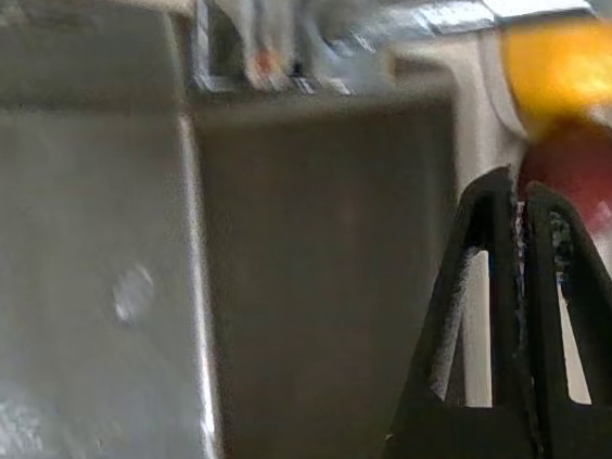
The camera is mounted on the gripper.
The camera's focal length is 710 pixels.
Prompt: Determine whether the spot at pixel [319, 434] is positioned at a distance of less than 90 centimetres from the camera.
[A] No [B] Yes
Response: [B] Yes

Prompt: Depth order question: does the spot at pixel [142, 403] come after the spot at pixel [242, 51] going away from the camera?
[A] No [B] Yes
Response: [B] Yes

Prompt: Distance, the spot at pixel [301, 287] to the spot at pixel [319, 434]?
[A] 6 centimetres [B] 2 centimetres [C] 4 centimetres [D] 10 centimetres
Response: [D] 10 centimetres

